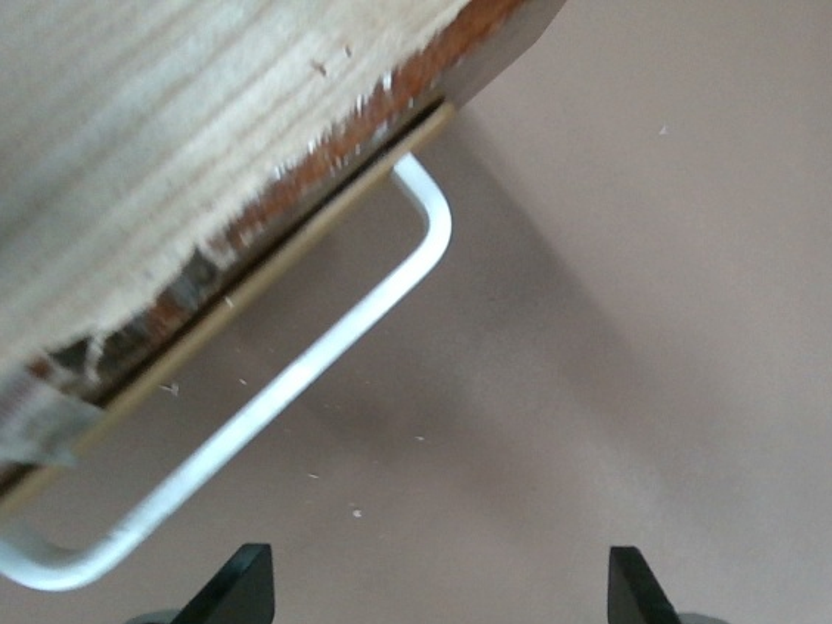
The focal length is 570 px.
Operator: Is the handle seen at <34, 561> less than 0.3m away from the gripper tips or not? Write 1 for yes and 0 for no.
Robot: 1
